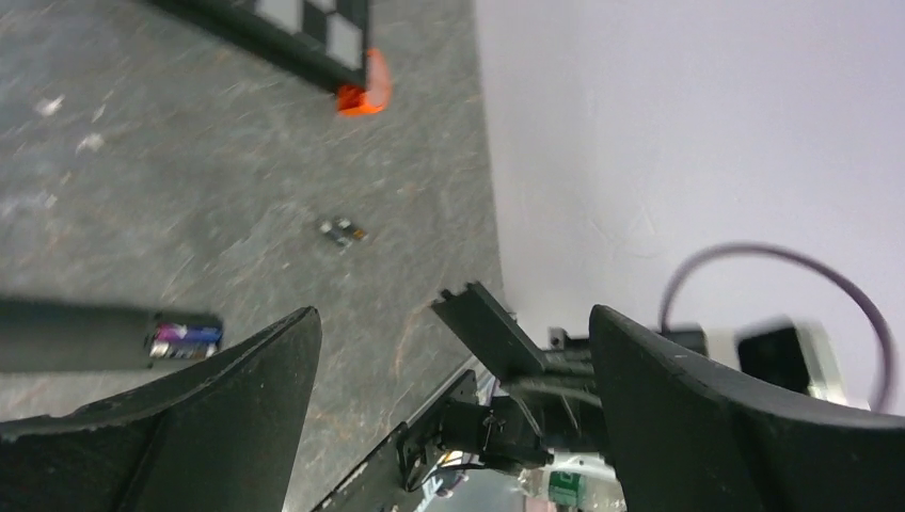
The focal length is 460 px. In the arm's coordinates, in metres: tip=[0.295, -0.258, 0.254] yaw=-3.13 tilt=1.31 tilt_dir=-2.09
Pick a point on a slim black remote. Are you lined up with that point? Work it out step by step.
Slim black remote: at (75, 336)
Spot straight below the gripper: (85, 312)
Gap right in the picture ≈ -0.003 m
Gap up in the picture ≈ -0.013 m
Picture right, in the arm's axes = (cos(yaw), sin(yaw)) = (cos(-3.13), sin(-3.13)) = (-1.000, -0.012)
Picture up, in the arm's axes = (-sin(yaw), cos(yaw)) = (0.012, -1.000)
Move = gap right × picture right + gap up × picture up = -0.003 × (-1.000, -0.012) + (-0.013) × (0.012, -1.000) = (0.003, 0.013) m
New position = tip + move = (0.295, -0.258) + (0.003, 0.013) = (0.298, -0.245) m
Distance to move = √(0.003² + 0.013²) = 0.013 m
Lined up (within 0.02 m)? 0.013 < 0.02, so yes
